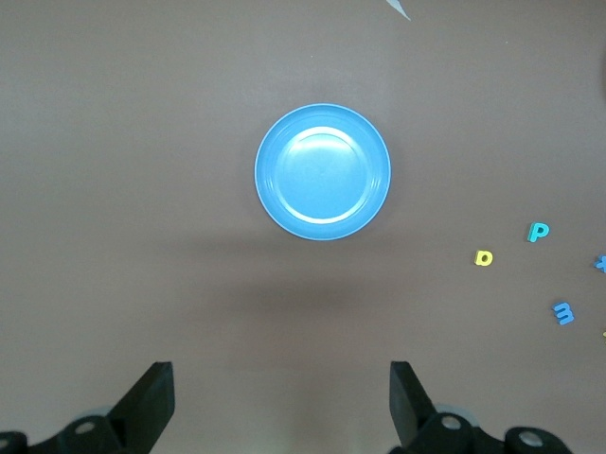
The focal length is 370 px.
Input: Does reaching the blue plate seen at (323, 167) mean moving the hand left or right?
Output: Right.
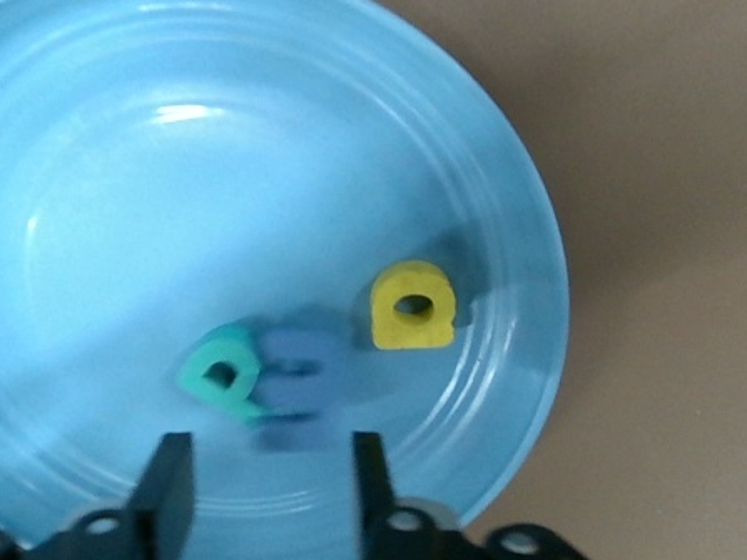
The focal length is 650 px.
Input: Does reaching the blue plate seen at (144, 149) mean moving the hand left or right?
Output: Left.
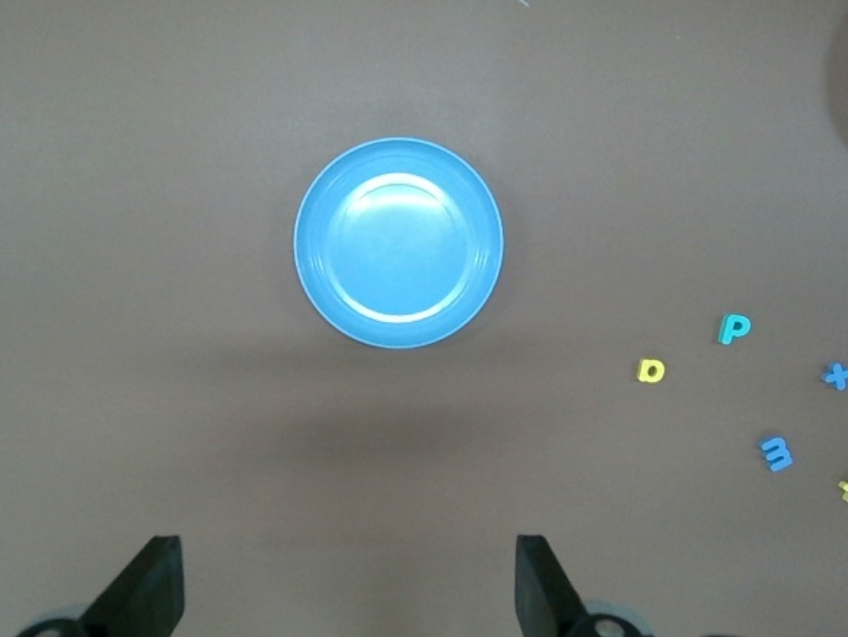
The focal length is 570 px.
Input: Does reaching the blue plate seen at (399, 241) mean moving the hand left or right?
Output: Right.
